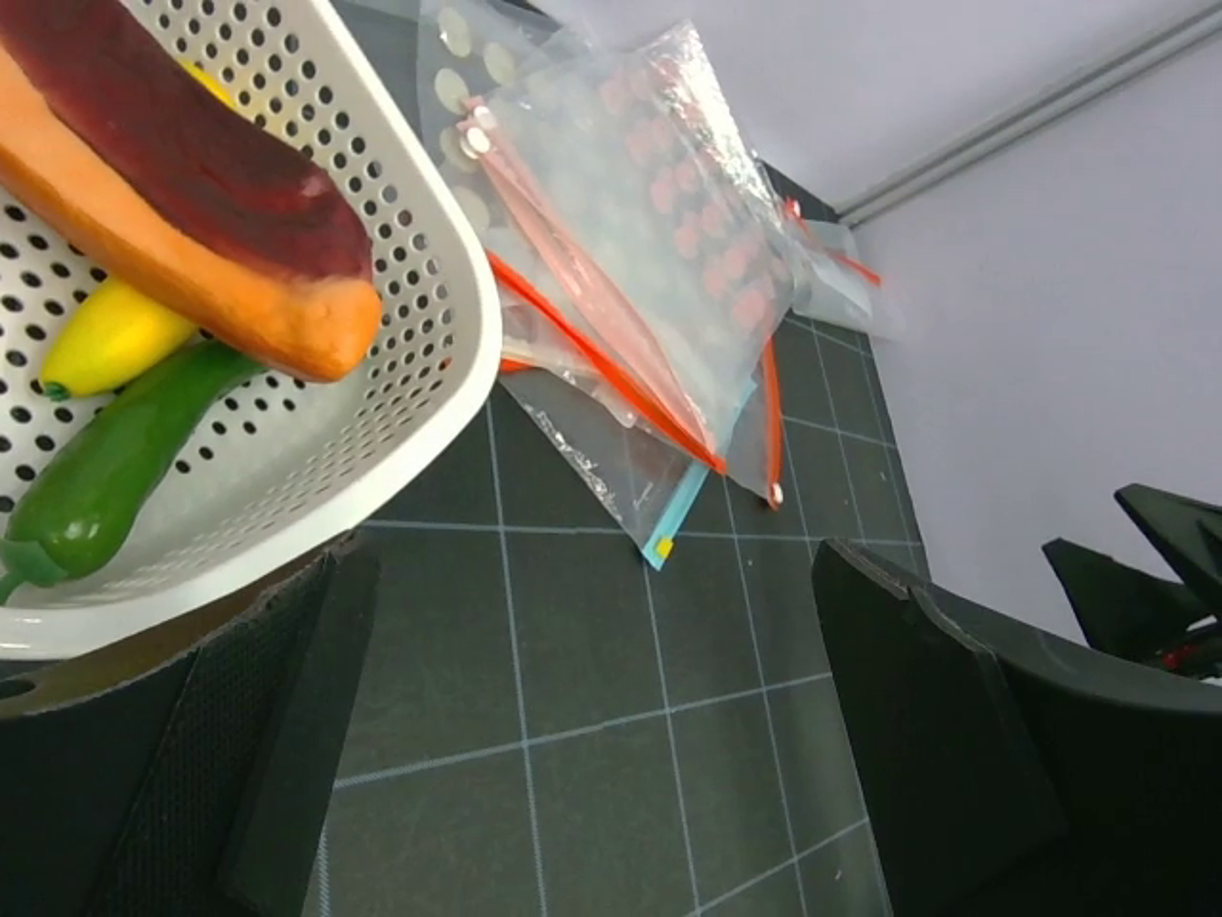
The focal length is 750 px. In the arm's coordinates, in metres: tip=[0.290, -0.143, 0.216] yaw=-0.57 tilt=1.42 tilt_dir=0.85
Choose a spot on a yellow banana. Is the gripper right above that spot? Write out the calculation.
Yellow banana: pixel (121, 333)
Going straight down, the gripper lands at: (225, 692)
Gap right in the image ~ -0.072 m
Gap up in the image ~ 0.106 m
Image right, in the arm's axes = (cos(yaw), sin(yaw)) = (cos(-0.57), sin(-0.57)) = (0.842, -0.540)
Image up, in the arm's axes = (-sin(yaw), cos(yaw)) = (0.540, 0.842)
Move = gap right * image right + gap up * image up = -0.072 * (0.842, -0.540) + 0.106 * (0.540, 0.842) = (-0.003, 0.128) m
Goal = tip + move = (0.290, -0.143) + (-0.003, 0.128) = (0.287, -0.015) m
Distance to move = sqrt((-0.003)**2 + 0.128**2) = 0.128 m
Lined up (within 0.02 m)? 0.128 >= 0.02, so no
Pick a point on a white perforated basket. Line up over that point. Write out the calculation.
White perforated basket: pixel (291, 463)
Going straight down, the gripper lands at: (225, 692)
Gap right in the image ~ 0.001 m
Gap up in the image ~ 0.091 m
Image right, in the arm's axes = (cos(yaw), sin(yaw)) = (cos(-0.57), sin(-0.57)) = (0.842, -0.540)
Image up, in the arm's axes = (-sin(yaw), cos(yaw)) = (0.540, 0.842)
Move = gap right * image right + gap up * image up = 0.001 * (0.842, -0.540) + 0.091 * (0.540, 0.842) = (0.050, 0.076) m
Goal = tip + move = (0.290, -0.143) + (0.050, 0.076) = (0.340, -0.067) m
Distance to move = sqrt(0.050**2 + 0.076**2) = 0.091 m
Lined up to begin with (within 0.02 m)? 0.091 >= 0.02, so no
